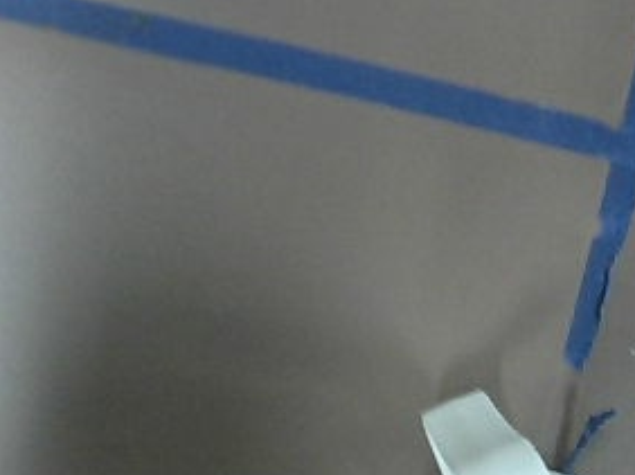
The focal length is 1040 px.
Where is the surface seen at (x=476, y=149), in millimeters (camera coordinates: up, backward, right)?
(27, -322, 49)

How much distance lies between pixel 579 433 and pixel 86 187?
0.564 feet

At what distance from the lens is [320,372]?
323 mm

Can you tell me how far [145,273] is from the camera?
0.318m

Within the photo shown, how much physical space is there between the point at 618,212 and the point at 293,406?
117mm

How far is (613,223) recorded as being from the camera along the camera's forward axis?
0.325 meters

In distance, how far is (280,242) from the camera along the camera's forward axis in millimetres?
320

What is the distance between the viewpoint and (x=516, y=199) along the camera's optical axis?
323 mm

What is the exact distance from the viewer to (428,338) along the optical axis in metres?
0.324

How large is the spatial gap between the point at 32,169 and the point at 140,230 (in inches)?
1.43

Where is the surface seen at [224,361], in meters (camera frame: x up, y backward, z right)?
(-0.038, -0.321, -0.029)

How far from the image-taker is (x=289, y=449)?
1.063 feet

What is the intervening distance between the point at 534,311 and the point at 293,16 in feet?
0.382

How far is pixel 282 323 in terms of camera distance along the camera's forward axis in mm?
321

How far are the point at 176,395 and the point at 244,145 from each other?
0.079 m

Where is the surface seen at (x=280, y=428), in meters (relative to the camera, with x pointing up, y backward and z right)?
(-0.060, -0.323, -0.012)

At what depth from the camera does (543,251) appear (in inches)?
12.79

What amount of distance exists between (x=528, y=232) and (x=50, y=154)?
147 mm
